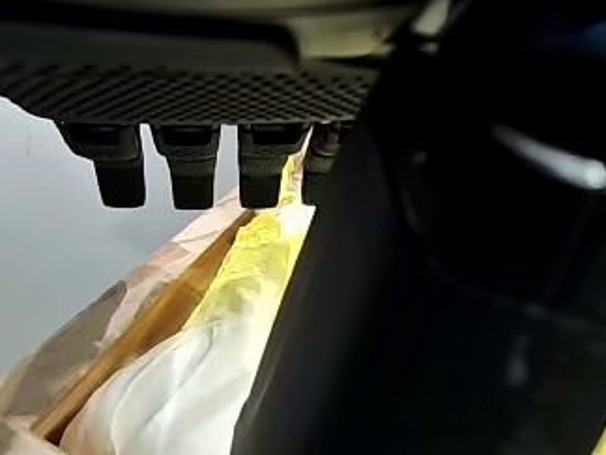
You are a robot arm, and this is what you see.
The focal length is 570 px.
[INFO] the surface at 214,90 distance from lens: 2.9 in
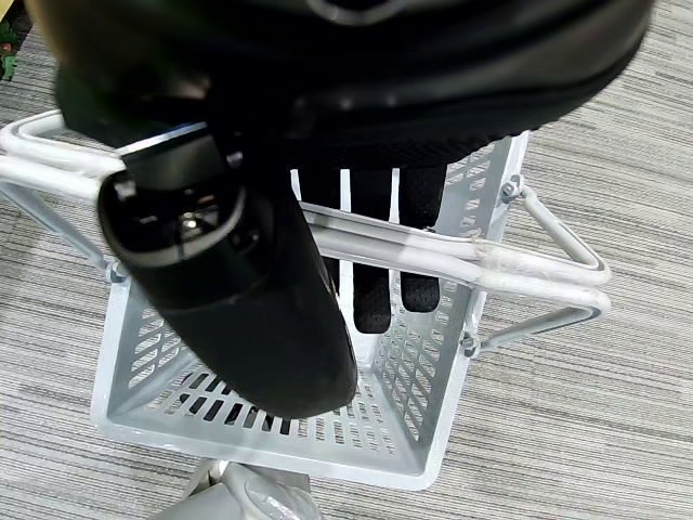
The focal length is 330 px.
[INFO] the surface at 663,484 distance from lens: 22.0 in
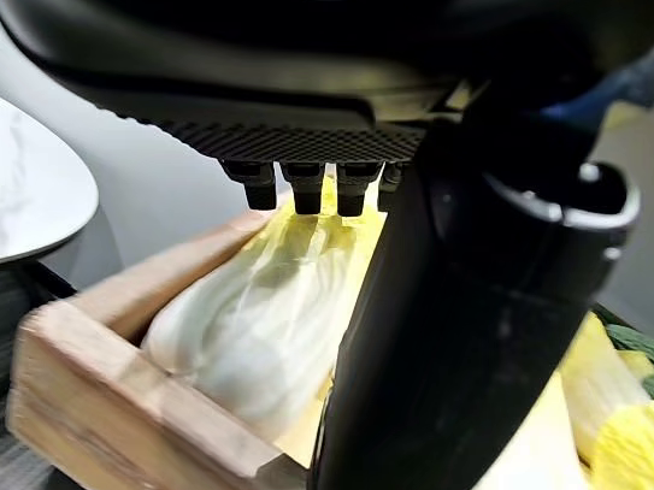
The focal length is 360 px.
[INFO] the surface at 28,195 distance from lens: 23.9 in
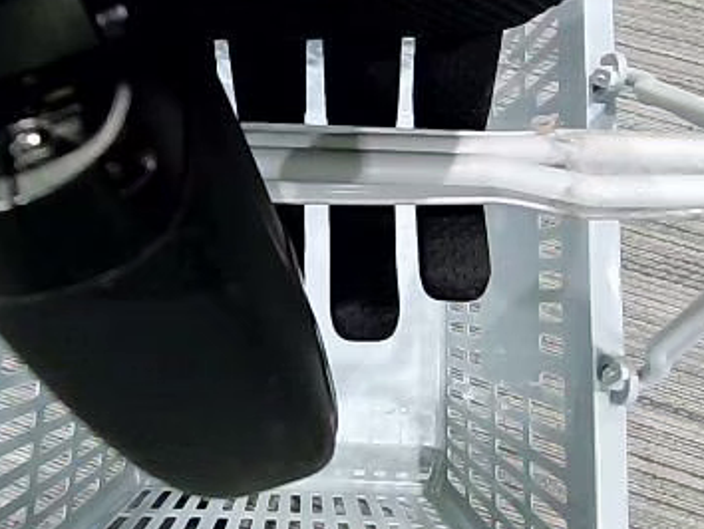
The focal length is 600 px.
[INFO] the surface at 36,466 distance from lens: 10.2 in
